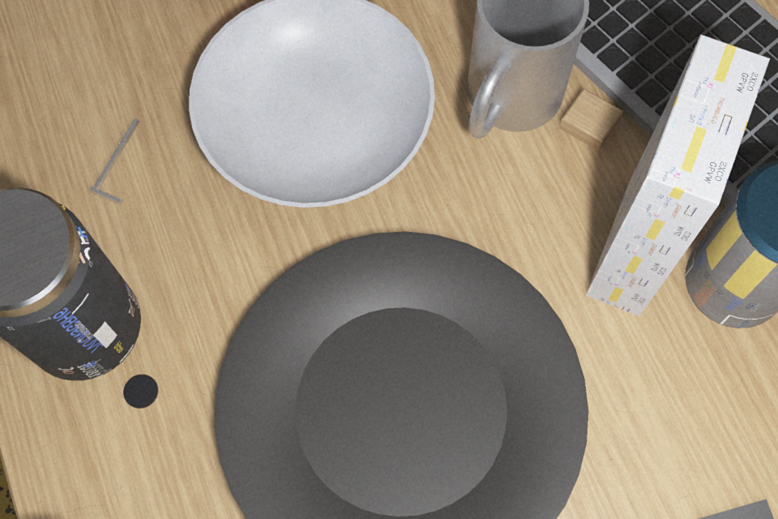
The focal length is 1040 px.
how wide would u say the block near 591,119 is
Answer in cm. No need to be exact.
3 cm
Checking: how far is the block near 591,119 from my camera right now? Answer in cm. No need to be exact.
72 cm
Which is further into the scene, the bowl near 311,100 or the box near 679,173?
the bowl
